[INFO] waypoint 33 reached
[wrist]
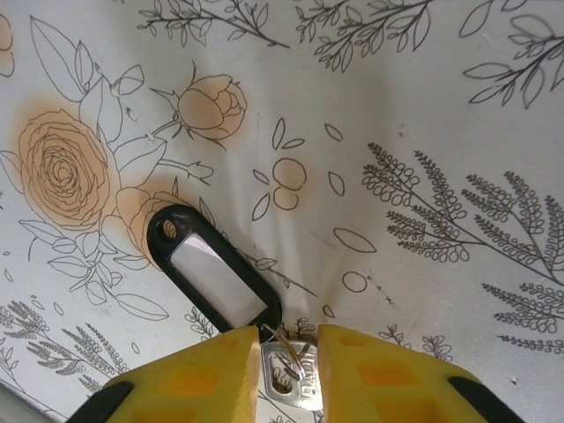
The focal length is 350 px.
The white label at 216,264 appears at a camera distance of 9.9 cm.
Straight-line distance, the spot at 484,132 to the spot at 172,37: 7.6 cm.
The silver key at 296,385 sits 10.3 cm from the camera.
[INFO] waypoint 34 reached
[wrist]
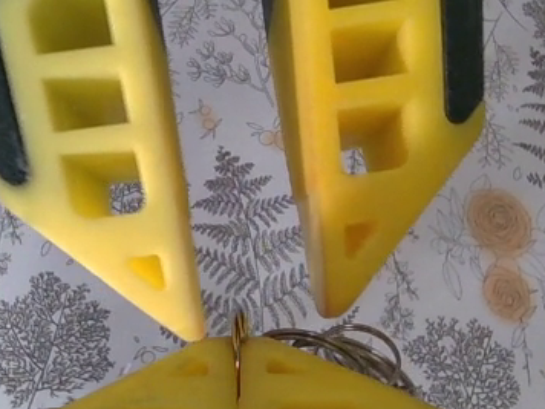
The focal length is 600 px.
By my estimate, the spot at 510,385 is 31.4 cm from the camera.
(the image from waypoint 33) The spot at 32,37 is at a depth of 9.8 cm.
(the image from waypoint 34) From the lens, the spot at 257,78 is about 35.3 cm away.
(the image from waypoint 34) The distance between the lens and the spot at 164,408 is 7.3 cm.
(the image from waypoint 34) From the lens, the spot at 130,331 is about 28.3 cm away.
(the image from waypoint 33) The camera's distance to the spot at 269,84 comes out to 8.2 cm.
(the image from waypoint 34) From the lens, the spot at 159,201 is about 8.6 cm away.
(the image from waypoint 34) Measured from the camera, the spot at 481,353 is 31.7 cm away.
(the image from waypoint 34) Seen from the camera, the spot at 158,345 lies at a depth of 28.4 cm.
